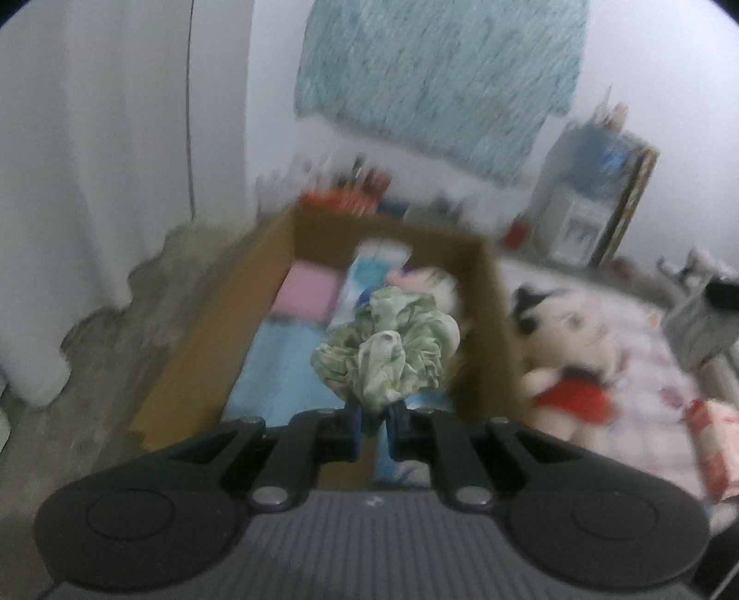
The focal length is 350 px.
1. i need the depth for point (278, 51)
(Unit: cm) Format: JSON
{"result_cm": 116.6}
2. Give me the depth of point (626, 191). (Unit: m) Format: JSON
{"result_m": 1.292}
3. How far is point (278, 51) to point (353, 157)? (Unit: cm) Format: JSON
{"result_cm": 71.4}
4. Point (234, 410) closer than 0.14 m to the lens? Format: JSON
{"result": false}
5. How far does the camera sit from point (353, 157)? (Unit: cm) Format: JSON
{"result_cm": 170.8}
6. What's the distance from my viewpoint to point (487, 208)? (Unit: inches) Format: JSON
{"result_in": 65.5}
